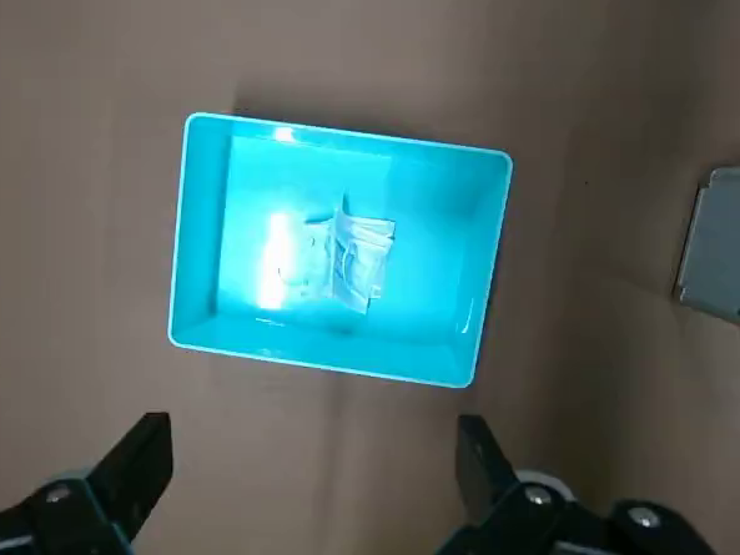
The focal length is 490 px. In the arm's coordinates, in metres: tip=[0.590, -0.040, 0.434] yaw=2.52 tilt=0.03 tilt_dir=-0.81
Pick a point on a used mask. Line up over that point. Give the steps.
Used mask: at (356, 258)
Going straight down, the gripper lands at: (354, 264)
Gap right in the picture ≈ 0.003 m
Gap up in the picture ≈ 0.006 m
Picture right, in the arm's axes = (cos(yaw), sin(yaw)) = (cos(2.52), sin(2.52)) = (-0.813, 0.582)
Picture up, in the arm's axes = (-sin(yaw), cos(yaw)) = (-0.582, -0.813)
Move = gap right × picture right + gap up × picture up = 0.003 × (-0.813, 0.582) + 0.006 × (-0.582, -0.813) = (-0.006, -0.003) m
New position = tip + move = (0.590, -0.040) + (-0.006, -0.003) = (0.584, -0.043) m
Distance to move = √((-0.006)² + (-0.003)²) = 0.007 m
Lined up before the move (within 0.02 m)? 0.007 < 0.02, so yes
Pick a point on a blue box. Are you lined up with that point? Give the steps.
Blue box: at (338, 332)
Going straight down, the gripper lands at: (354, 264)
Gap right in the picture ≈ -0.019 m
Gap up in the picture ≈ -0.085 m
Picture right, in the arm's axes = (cos(yaw), sin(yaw)) = (cos(2.52), sin(2.52)) = (-0.813, 0.582)
Picture up, in the arm's axes = (-sin(yaw), cos(yaw)) = (-0.582, -0.813)
Move = gap right × picture right + gap up × picture up = -0.019 × (-0.813, 0.582) + (-0.085) × (-0.582, -0.813) = (0.065, 0.058) m
New position = tip + move = (0.590, -0.040) + (0.065, 0.058) = (0.655, 0.018) m
Distance to move = √(0.065² + 0.058²) = 0.087 m
Lined up (within 0.02 m)? 0.087 ≥ 0.02, so no
